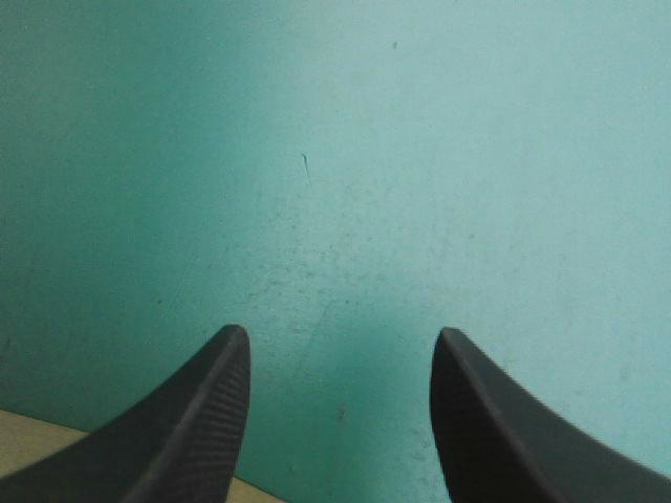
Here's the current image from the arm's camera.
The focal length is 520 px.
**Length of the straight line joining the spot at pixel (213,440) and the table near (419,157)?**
232 mm

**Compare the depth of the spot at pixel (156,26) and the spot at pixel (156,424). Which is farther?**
the spot at pixel (156,26)

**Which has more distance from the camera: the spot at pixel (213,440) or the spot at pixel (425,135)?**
the spot at pixel (425,135)

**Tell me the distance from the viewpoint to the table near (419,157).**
299 mm

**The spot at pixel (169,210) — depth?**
305 mm

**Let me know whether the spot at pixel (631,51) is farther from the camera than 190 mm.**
yes

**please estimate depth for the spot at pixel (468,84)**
303 mm

